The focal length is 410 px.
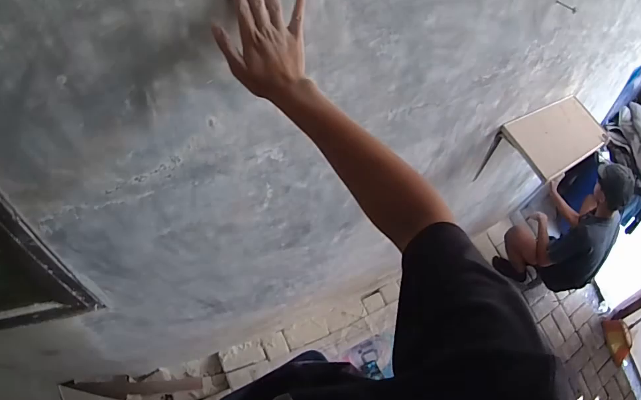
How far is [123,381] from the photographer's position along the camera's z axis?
5.011ft

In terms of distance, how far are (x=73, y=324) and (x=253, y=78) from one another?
1048 mm

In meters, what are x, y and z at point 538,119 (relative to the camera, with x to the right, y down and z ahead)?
(0.776, -0.247, 1.264)

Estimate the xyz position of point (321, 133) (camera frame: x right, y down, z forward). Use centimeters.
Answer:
(0.2, -7.9, 48.1)

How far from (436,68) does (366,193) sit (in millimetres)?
446

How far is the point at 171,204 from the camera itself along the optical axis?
76.5cm

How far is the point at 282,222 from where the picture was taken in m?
1.020

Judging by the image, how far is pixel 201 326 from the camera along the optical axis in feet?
4.699

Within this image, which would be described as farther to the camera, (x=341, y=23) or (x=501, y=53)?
(x=501, y=53)

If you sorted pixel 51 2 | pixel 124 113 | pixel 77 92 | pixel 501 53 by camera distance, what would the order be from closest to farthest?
pixel 51 2 → pixel 77 92 → pixel 124 113 → pixel 501 53

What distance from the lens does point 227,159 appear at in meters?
0.725

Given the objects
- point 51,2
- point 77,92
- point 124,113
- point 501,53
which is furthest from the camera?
point 501,53

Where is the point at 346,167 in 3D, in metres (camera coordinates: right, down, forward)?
(0.031, -0.038, 0.479)

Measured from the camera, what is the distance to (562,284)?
1889 millimetres

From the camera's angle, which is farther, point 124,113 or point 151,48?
point 124,113

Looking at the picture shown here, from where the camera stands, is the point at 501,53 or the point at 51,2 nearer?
the point at 51,2

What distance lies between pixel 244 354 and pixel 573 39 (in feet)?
6.034

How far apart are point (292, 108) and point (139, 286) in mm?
761

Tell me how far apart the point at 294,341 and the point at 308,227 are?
40.45 inches

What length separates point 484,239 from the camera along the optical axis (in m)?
2.303

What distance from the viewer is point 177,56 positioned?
49.7 centimetres

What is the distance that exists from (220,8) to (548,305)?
2.419 m

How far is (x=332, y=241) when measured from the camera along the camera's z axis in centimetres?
129.2
